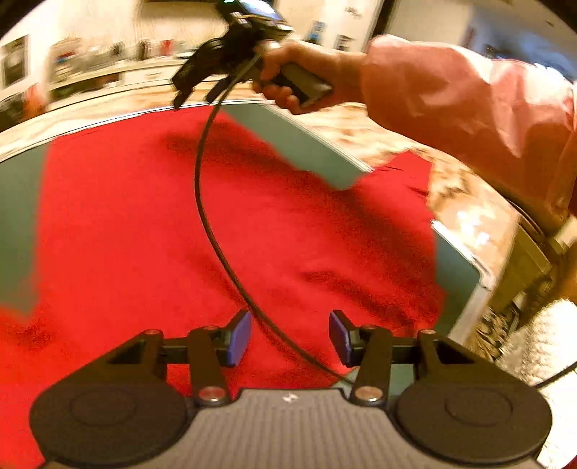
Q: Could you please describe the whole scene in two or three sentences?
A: A large piece of red fabric is spread over a dark green surface with a pale edge, and a black gripper with bluish-purple finger pads is in the foreground. A person in a salmon-coloured sleeve holds a black device above the fabric, with a dark cable hanging across the view. The background is blurry, and something white and fluffy is at the right edge.
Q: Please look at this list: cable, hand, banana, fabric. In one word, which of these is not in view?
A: Banana
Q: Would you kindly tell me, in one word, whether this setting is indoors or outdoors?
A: Indoors
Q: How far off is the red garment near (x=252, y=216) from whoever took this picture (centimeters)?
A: About 26.8 cm.
